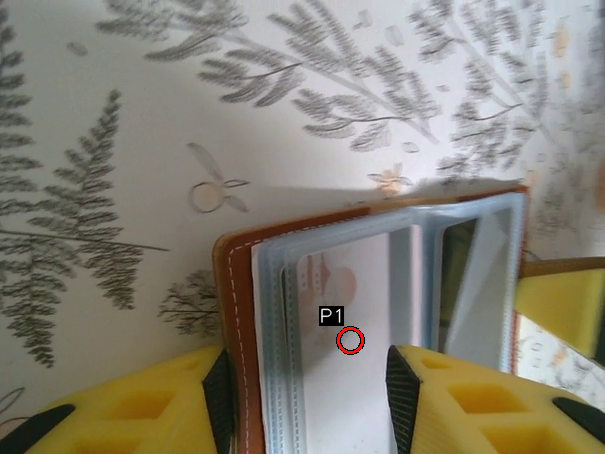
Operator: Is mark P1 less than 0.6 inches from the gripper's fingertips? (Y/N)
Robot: N
